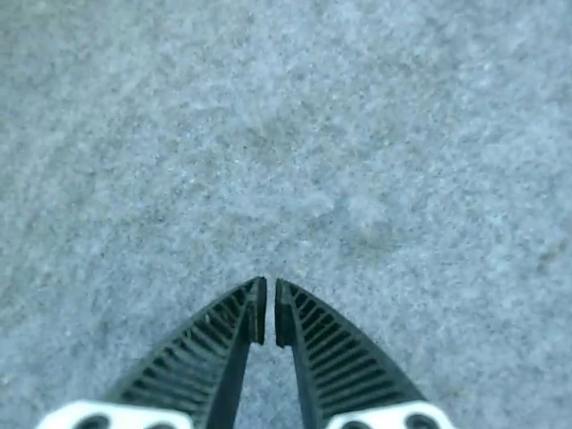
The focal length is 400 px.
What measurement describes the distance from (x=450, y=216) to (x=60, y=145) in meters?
0.168

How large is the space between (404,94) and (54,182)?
6.02 inches

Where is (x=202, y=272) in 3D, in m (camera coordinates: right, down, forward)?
(-0.036, 0.022, 0.153)

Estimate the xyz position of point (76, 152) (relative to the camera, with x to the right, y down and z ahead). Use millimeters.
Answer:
(-97, -28, 179)

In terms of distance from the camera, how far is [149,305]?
15.3 centimetres

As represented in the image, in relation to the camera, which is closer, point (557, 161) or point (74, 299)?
point (557, 161)

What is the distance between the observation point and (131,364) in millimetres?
148

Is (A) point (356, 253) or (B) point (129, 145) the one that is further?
(B) point (129, 145)

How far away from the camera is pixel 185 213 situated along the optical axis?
16.0 cm

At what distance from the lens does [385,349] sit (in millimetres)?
135

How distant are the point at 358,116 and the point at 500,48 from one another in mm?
59

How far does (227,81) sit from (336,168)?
0.063 m

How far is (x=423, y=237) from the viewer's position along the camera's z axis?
0.141 m

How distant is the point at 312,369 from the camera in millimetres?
89

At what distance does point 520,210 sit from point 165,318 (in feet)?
0.433

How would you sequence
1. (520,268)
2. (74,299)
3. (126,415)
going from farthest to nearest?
(74,299)
(520,268)
(126,415)

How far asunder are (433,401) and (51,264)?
15.4 centimetres

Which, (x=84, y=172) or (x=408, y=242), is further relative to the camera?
(x=84, y=172)

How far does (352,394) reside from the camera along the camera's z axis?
0.271ft

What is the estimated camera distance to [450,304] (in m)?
0.134

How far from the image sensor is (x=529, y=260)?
0.133m

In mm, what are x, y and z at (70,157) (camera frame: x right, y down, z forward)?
(-100, -25, 179)

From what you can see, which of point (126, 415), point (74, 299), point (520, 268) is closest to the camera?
point (126, 415)
